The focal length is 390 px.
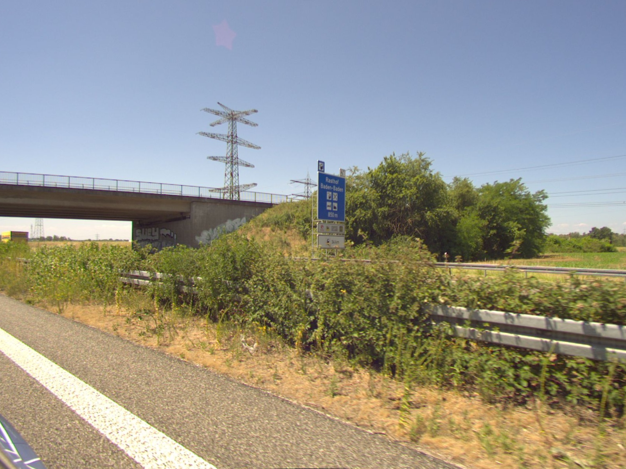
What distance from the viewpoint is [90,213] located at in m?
47.0

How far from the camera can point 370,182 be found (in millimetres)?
46335

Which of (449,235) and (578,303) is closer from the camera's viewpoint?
(578,303)

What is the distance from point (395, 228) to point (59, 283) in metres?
39.8

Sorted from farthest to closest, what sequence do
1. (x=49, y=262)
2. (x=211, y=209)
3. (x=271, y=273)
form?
1. (x=211, y=209)
2. (x=49, y=262)
3. (x=271, y=273)

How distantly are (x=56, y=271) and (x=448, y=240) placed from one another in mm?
44224

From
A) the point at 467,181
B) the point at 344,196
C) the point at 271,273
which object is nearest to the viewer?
the point at 271,273

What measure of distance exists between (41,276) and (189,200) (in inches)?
1386

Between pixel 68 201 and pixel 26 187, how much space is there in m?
3.92

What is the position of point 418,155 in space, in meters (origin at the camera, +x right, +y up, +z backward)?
(12.56, 9.12, -46.61)

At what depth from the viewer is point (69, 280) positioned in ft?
32.5

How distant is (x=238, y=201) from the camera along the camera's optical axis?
48488 millimetres

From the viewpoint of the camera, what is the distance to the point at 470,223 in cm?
4678

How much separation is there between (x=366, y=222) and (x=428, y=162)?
38.0ft

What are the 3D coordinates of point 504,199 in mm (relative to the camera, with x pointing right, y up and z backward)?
(31002, 5563, -63385)

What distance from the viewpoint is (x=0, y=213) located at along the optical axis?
1817 inches

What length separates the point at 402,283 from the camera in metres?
4.31

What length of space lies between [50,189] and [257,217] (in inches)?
875

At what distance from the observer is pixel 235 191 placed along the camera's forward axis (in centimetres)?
4830

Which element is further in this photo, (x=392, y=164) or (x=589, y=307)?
(x=392, y=164)

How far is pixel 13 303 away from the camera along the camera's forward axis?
915 centimetres

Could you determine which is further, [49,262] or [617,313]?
[49,262]

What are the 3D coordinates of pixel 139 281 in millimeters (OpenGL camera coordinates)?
(-3754, -981, -8419)
